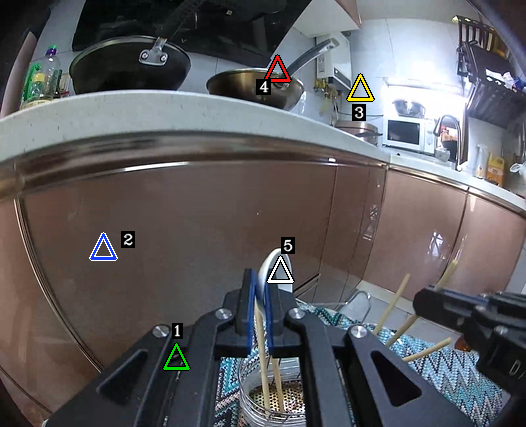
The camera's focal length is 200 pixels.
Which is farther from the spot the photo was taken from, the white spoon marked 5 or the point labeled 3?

the point labeled 3

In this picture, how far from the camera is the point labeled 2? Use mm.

approx. 167 millimeters

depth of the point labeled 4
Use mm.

approx. 898 millimeters

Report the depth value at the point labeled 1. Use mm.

approx. 64 millimeters

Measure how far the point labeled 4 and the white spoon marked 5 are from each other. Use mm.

approx. 1183 millimeters

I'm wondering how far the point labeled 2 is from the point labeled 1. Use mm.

approx. 170 millimeters

